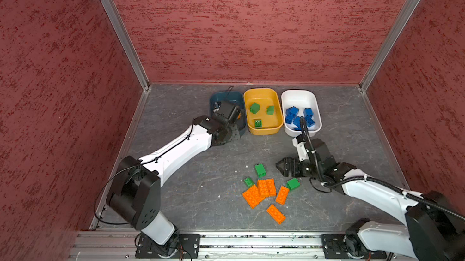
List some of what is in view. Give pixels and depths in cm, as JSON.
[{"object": "orange lego", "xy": [272, 210], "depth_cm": 83.1}, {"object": "yellow plastic bin", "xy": [264, 105], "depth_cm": 113.3}, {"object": "green lego", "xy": [260, 170], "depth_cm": 90.5}, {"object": "blue lego pair", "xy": [290, 113], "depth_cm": 104.9}, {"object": "blue lego small", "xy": [308, 112], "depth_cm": 108.9}, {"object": "green lego in yellow bin", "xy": [255, 108], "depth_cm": 111.7}]
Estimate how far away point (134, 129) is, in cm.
108.8
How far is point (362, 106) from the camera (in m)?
1.150
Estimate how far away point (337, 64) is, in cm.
116.3
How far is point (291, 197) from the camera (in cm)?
86.9
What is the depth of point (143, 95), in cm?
126.0
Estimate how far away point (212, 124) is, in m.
0.620
